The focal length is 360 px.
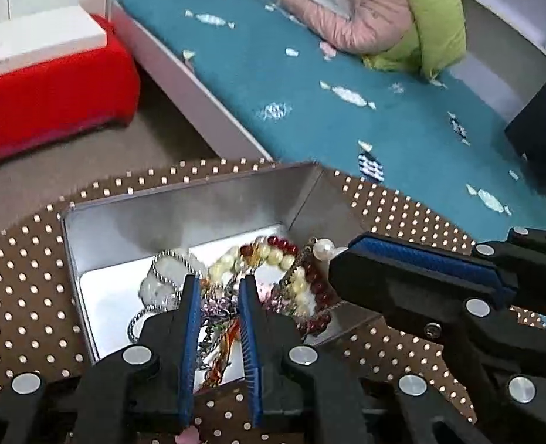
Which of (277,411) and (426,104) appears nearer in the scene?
(277,411)

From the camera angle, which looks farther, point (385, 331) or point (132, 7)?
point (132, 7)

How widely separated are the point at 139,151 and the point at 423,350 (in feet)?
3.786

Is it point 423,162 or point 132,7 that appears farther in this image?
point 132,7

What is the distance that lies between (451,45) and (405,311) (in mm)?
1343

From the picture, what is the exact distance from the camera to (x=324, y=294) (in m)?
0.223

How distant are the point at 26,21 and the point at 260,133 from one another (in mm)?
904

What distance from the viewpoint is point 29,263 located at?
0.181 metres

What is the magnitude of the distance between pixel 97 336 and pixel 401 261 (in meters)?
0.157

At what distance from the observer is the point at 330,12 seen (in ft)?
3.629

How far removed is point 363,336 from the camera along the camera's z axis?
0.741 feet

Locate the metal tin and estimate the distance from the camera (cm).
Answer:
(184, 209), 18.1 cm

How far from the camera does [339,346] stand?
214mm

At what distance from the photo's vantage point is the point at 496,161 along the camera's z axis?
105.2 cm

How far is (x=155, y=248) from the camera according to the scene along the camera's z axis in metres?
0.201

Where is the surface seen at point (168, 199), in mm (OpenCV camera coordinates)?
(-50, -11, 168)

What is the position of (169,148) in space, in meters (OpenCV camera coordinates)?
(-0.367, -0.263, 1.228)

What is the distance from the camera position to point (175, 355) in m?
0.082
